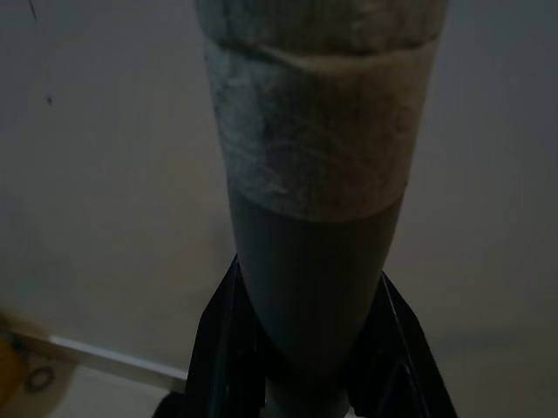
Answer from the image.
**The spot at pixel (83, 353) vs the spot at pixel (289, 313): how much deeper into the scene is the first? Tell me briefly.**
Roughly 79.9 cm.

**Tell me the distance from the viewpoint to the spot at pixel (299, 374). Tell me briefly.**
About 7.0 cm.

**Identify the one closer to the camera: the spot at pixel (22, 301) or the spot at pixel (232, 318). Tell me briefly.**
The spot at pixel (232, 318), it seems.

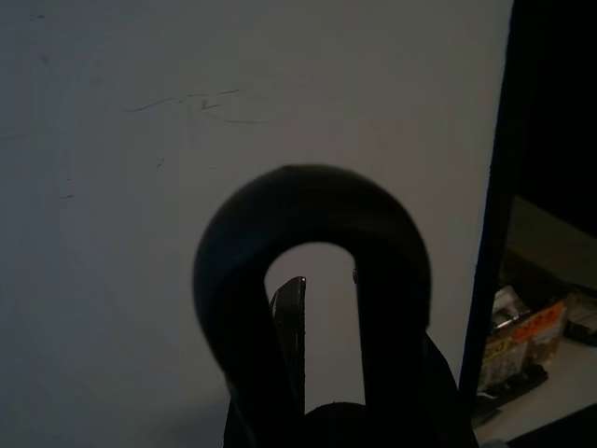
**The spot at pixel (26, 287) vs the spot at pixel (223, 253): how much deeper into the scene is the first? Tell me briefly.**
Roughly 23.8 cm.

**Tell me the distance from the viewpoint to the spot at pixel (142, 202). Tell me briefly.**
About 29.1 cm.

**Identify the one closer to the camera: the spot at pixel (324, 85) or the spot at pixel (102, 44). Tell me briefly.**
The spot at pixel (102, 44), it seems.

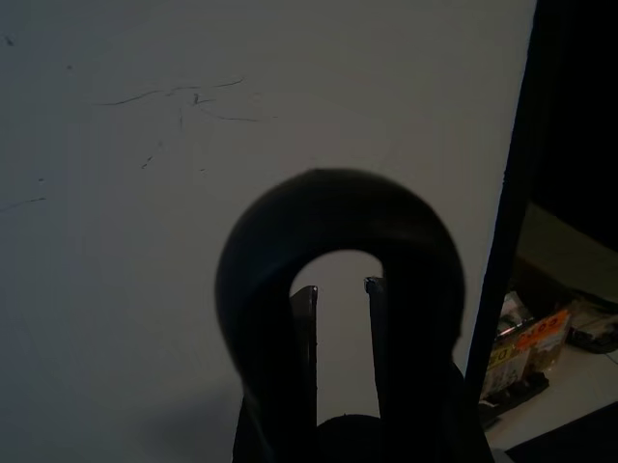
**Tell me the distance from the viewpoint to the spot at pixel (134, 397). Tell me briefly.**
About 37.4 cm.

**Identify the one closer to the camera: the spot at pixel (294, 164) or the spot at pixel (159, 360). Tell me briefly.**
The spot at pixel (294, 164), it seems.

